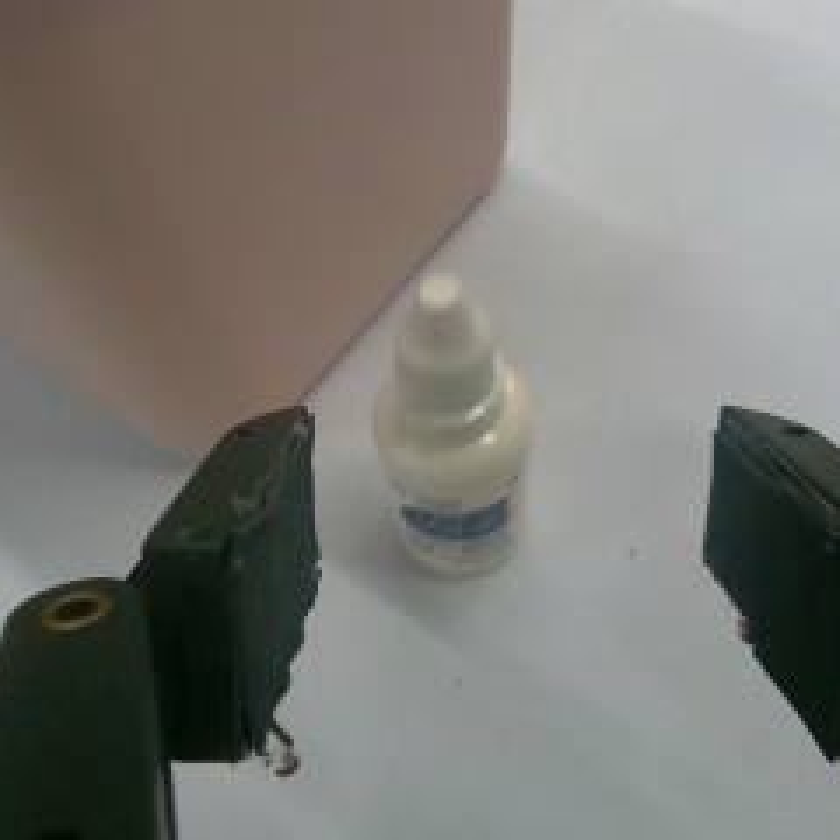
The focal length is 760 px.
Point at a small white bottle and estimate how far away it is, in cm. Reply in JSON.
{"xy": [456, 411], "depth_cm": 12.8}
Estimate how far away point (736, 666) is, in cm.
16.6
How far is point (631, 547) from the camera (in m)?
0.18
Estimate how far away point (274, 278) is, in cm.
16.7
